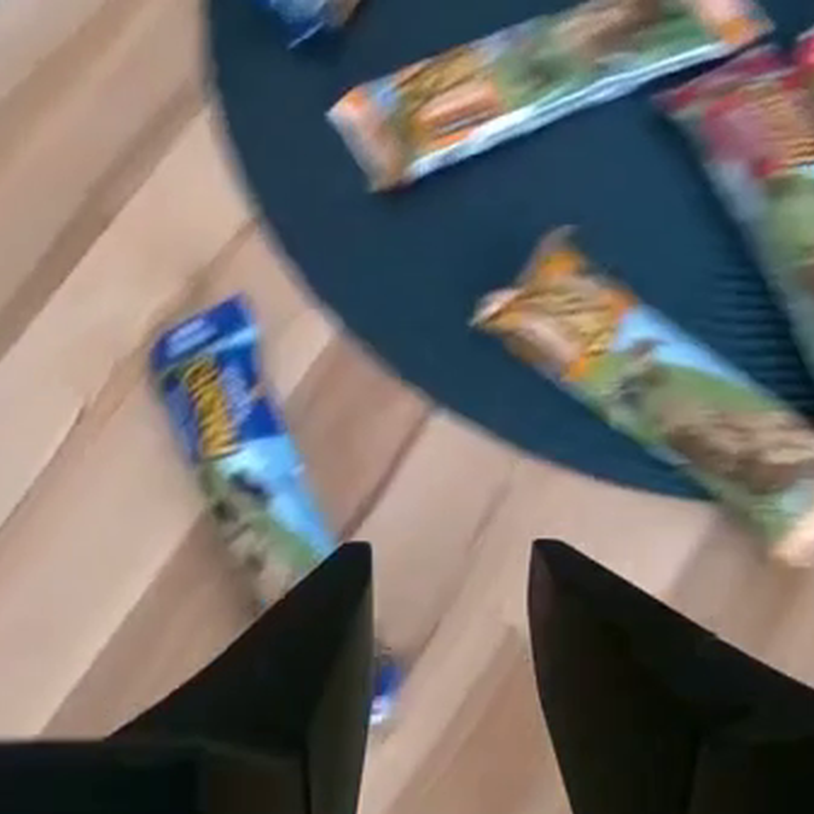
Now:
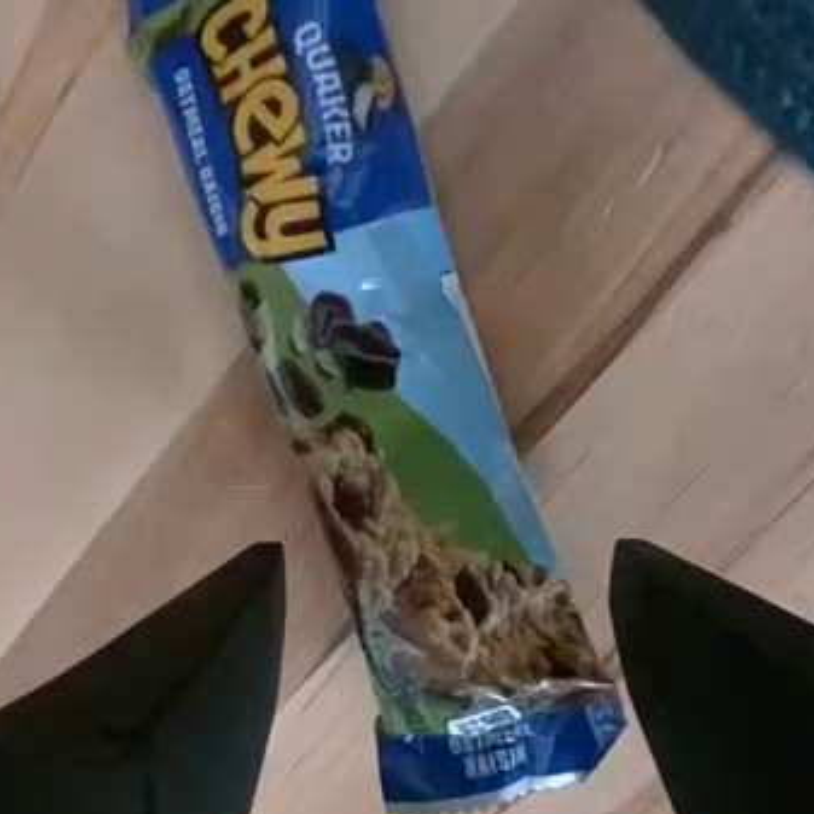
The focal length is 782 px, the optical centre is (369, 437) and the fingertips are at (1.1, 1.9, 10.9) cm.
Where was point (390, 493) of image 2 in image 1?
[270, 556]
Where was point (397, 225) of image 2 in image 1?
[268, 442]
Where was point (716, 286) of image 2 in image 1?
[416, 465]
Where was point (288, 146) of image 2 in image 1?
[219, 413]
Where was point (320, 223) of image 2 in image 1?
[234, 440]
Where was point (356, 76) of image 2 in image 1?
[247, 388]
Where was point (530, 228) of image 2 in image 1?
[329, 448]
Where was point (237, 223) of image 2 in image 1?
[196, 446]
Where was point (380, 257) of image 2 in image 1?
[261, 455]
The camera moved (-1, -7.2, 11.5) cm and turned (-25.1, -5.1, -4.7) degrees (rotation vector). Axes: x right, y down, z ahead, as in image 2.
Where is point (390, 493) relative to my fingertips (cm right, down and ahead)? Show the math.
Same point in image 1: (270, 556)
Lens distortion: small
Corrected for the turn = (270, 556) rotated by (25.1, 5.1, 4.7) degrees = (344, 201)
Shift in y = 201 - 493 = -292 px
Pixels from centre = 201 - 437 = -236 px
Depth = (focal length × move down - pixels from centre × move ahead) / shift = (782 × (-7.2) - (-236) × 11.5) / (-292) = (-5630.4 - (-2714)) / (-292) = -2916.4 / (-292) = 10.0 cm
Right of the camera = (x - centre x) × depth / focal length = (390 - 369) × 10.0 / 782 = 0.3 cm
Down from the camera = (y - centre y) × depth / focal length = (493 - 437) × 10.0 / 782 = 0.7 cm
Offset = (right, down, depth) - fingertips = (0.3, 0.7, 10.0) - (1.1, 1.9, 10.9) = (-0.8, -1.2, -0.9) cm
Would closing now pinch that exact spot? maybe
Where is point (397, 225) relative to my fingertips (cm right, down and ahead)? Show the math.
Same point in image 1: (268, 442)
Lens distortion: small
Corrected for the turn = (268, 442) rotated by (25.1, 5.1, 4.7) degrees = (348, 72)
Shift in y = 72 - 225 = -153 px
Pixels from centre = 72 - 437 = -365 px
Depth = (focal length × move down - pixels from centre × move ahead) / shift = (782 × (-7.2) - (-365) × 11.5) / (-153) = (-5630.4 - (-4197.5)) / (-153) = -1432.9 / (-153) = 9.4 cm
Right of the camera = (x - centre x) × depth / focal length = (397 - 369) × 9.4 / 782 = 0.3 cm
Down from the camera = (y - centre y) × depth / focal length = (225 - 437) × 9.4 / 782 = -2.5 cm
Offset = (right, down, depth) - fingertips = (0.3, -2.5, 9.4) - (1.1, 1.9, 10.9) = (-0.8, -4.4, -1.5) cm
Would closing now pinch that exact spot? no
